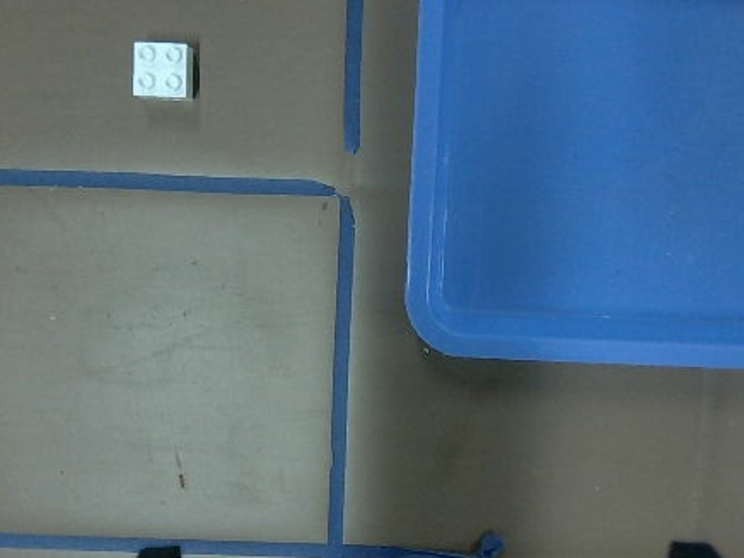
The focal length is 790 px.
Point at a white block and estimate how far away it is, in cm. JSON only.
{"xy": [161, 62], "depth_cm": 47.6}
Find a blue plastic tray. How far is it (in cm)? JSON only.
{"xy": [661, 151], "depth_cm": 50.1}
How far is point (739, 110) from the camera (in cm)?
49.9
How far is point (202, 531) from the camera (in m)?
0.525
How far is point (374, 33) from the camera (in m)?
0.493
